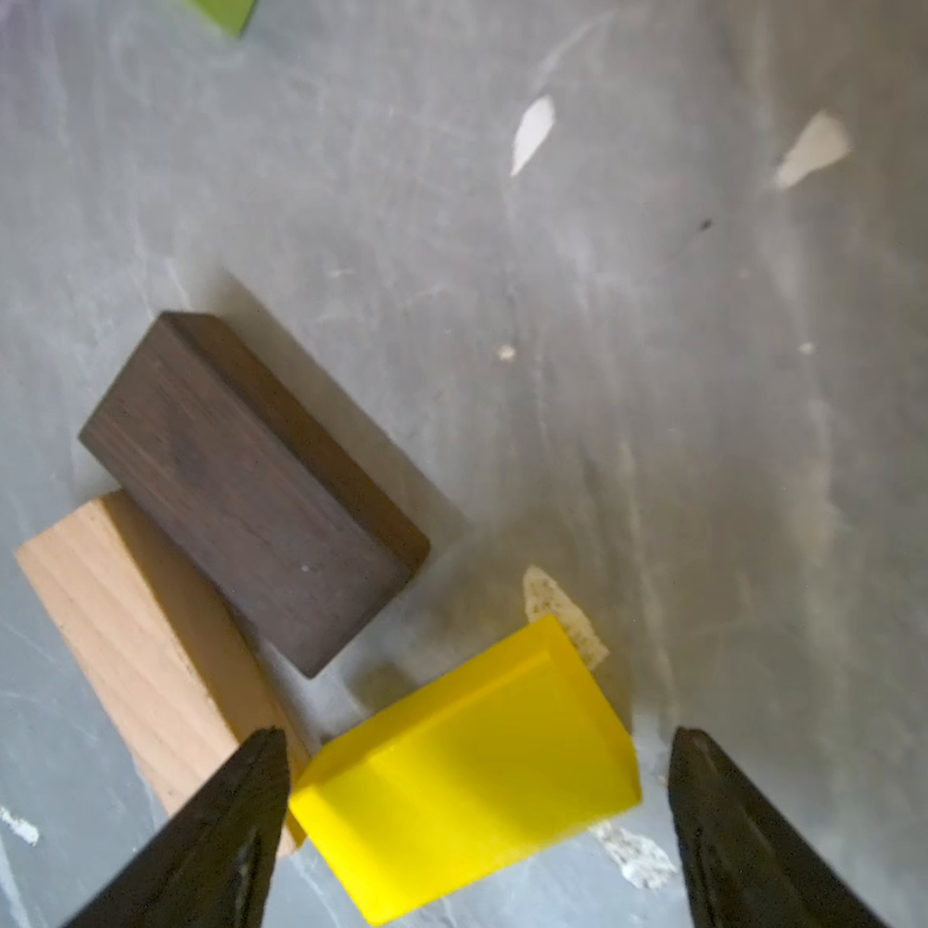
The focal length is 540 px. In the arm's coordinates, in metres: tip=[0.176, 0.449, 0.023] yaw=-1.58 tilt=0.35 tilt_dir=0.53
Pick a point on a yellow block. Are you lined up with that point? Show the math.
Yellow block: at (495, 763)
Going straight down, the gripper lands at: (470, 760)
Offset right in the picture ≈ 0.005 m
Offset up in the picture ≈ 0.001 m
Picture right, in the arm's axes = (cos(yaw), sin(yaw)) = (cos(-1.58), sin(-1.58)) = (-0.009, -1.000)
Picture up, in the arm's axes = (-sin(yaw), cos(yaw)) = (1.000, -0.009)
Move = offset right × picture right + offset up × picture up = 0.005 × (-0.009, -1.000) + 0.001 × (1.000, -0.009) = (0.001, -0.005) m
New position = tip + move = (0.176, 0.449) + (0.001, -0.005) = (0.177, 0.444) m
Distance to move = √(0.001² + (-0.005)²) = 0.005 m
Lined up (within 0.02 m)? 0.005 < 0.02, so yes
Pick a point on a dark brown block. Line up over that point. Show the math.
Dark brown block: at (214, 448)
Going straight down, the gripper lands at: (470, 760)
Offset right in the picture ≈ -0.043 m
Offset up in the picture ≈ 0.051 m
Picture right, in the arm's axes = (cos(yaw), sin(yaw)) = (cos(-1.58), sin(-1.58)) = (-0.009, -1.000)
Picture up, in the arm's axes = (-sin(yaw), cos(yaw)) = (1.000, -0.009)
Move = offset right × picture right + offset up × picture up = -0.043 × (-0.009, -1.000) + 0.051 × (1.000, -0.009) = (0.051, 0.043) m
New position = tip + move = (0.176, 0.449) + (0.051, 0.043) = (0.227, 0.492) m
Distance to move = √(0.051² + 0.043²) = 0.067 m
Lined up before moving (within 0.02 m)? 0.067 ≥ 0.02, so no
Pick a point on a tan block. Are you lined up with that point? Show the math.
Tan block: at (135, 607)
Going straight down, the gripper lands at: (470, 760)
Offset right in the picture ≈ -0.063 m
Offset up in the picture ≈ 0.021 m
Picture right, in the arm's axes = (cos(yaw), sin(yaw)) = (cos(-1.58), sin(-1.58)) = (-0.009, -1.000)
Picture up, in the arm's axes = (-sin(yaw), cos(yaw)) = (1.000, -0.009)
Move = offset right × picture right + offset up × picture up = -0.063 × (-0.009, -1.000) + 0.021 × (1.000, -0.009) = (0.022, 0.063) m
New position = tip + move = (0.176, 0.449) + (0.022, 0.063) = (0.198, 0.512) m
Distance to move = √(0.022² + 0.063²) = 0.067 m
Lined up (within 0.02 m)? 0.067 ≥ 0.02, so no
